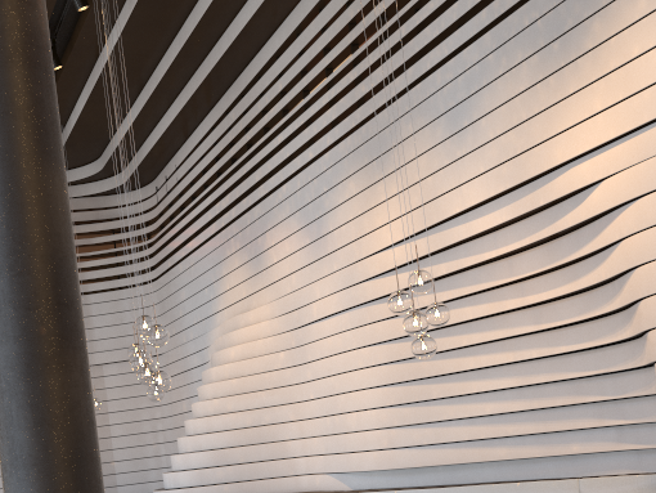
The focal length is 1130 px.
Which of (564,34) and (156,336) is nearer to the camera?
(564,34)

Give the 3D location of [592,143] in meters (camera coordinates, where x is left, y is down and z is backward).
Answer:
(-1.51, -0.58, -6.65)

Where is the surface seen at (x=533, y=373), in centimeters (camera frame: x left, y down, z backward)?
(-148, 92, -817)

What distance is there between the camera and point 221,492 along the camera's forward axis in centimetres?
1144

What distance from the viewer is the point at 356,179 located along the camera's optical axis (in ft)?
31.7

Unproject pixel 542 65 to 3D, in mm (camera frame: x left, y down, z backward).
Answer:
(-1294, -1081, -7087)

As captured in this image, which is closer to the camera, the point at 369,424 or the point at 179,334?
the point at 369,424

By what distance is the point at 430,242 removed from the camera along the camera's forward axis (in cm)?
859

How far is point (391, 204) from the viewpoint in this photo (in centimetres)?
907

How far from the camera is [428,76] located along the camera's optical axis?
27.6ft

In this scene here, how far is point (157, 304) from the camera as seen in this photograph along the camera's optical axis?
16.2m

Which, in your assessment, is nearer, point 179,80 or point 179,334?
point 179,80

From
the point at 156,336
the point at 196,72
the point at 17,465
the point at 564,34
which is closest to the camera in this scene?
the point at 17,465

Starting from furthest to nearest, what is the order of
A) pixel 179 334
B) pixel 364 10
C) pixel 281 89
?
pixel 179 334, pixel 281 89, pixel 364 10

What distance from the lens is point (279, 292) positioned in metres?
11.5

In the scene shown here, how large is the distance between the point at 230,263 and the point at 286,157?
7.23 feet

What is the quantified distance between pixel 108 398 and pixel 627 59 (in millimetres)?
11641

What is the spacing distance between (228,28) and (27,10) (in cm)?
731

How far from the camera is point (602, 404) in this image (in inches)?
308

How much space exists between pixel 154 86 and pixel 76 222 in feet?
14.7

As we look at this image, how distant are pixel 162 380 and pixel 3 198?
4343 mm

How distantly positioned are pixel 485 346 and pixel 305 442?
10.3ft

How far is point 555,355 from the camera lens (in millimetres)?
8251
